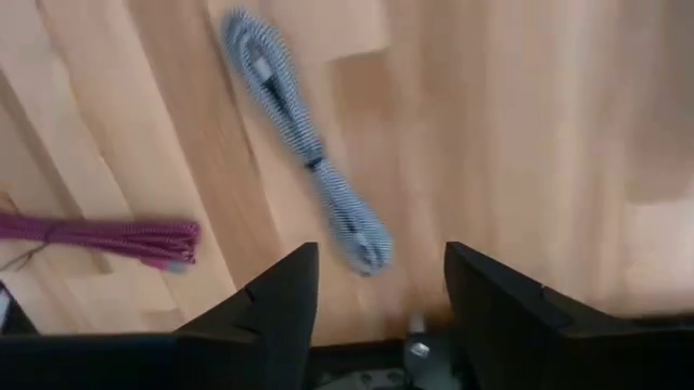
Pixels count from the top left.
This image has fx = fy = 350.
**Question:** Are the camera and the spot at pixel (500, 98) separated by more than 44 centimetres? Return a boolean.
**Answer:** false

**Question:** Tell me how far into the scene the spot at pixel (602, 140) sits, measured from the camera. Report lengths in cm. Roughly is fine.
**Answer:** ~19 centimetres

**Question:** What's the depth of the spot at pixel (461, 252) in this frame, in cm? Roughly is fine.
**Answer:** ~10 centimetres

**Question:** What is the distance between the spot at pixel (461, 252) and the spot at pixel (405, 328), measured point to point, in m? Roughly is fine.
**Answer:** ~0.19 metres

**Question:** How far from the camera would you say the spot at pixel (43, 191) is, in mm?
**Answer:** ~237 millimetres

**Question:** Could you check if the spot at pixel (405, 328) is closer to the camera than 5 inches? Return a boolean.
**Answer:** false

